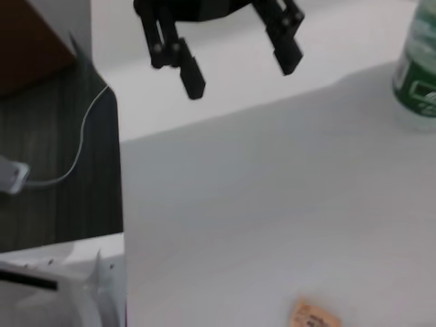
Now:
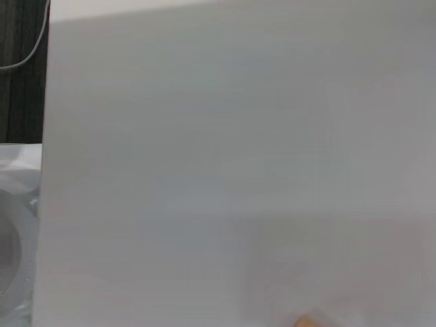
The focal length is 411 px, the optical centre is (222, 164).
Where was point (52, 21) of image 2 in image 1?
[122, 138]
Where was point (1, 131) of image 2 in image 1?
[50, 236]
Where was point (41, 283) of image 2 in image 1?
[132, 299]
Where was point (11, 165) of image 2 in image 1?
[66, 260]
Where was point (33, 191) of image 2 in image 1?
[89, 278]
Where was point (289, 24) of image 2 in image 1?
[266, 119]
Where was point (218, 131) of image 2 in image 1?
[231, 188]
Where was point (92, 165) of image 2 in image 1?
[156, 220]
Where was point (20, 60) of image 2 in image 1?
[64, 174]
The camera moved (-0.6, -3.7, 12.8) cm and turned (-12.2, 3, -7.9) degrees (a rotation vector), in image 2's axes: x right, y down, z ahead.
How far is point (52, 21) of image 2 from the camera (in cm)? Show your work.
In image 1: (122, 138)
Lens distortion: small
With the camera's turn undone = (122, 138) rotated by (12.2, -3, 7.9) degrees = (105, 31)
Shift in x = 105 - 52 = 53 px
Pixels from centre = 105 - 222 = -117 px
Depth = (focal length × move right - pixels from centre × move ahead) / shift = (411 × (-0.6) - (-117) × 12.8) / 53 = (-246.6 - (-1497.6)) / 53 = 1251 / 53 = 23.6 cm
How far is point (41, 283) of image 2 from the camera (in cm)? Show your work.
In image 1: (132, 299)
Lens distortion: small
With the camera's turn undone = (132, 299) rotated by (12.2, -3, 7.9) degrees = (102, 194)
Shift in y = 194 - 283 = -89 px
Pixels from centre = 194 - 164 = 30 px
Depth = (focal length × move down - pixels from centre × move ahead) / shift = (411 × (-3.7) - 30 × 12.8) / (-89) = (-1520.7 - 384) / (-89) = -1904.7 / (-89) = 21.4 cm
